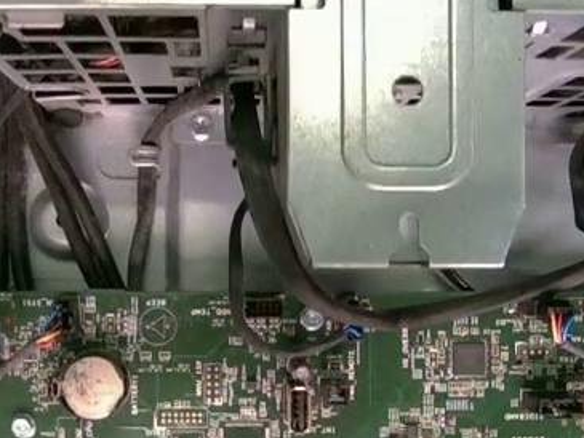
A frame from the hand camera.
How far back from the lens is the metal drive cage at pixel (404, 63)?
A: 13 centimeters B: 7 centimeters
A
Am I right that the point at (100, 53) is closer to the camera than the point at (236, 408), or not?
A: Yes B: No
A
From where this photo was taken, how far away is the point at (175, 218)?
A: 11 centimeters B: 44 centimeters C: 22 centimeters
C
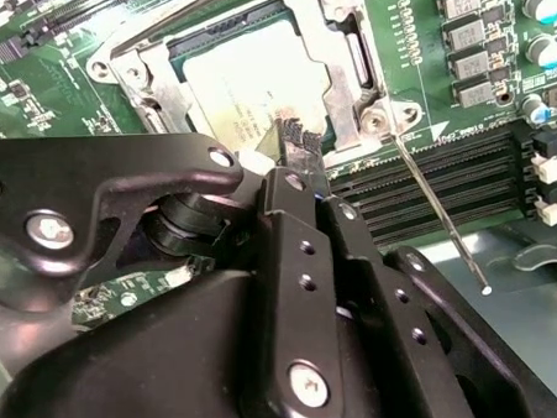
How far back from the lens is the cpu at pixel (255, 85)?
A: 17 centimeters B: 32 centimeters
A
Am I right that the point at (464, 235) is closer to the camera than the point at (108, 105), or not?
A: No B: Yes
A
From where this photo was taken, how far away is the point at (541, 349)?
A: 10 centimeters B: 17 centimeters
B
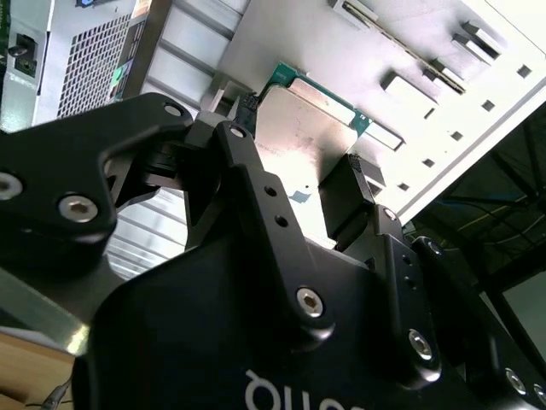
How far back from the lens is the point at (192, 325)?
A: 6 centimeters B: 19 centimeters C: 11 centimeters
A
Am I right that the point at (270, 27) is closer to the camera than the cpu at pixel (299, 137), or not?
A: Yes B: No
B
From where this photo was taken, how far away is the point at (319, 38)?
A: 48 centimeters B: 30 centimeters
B
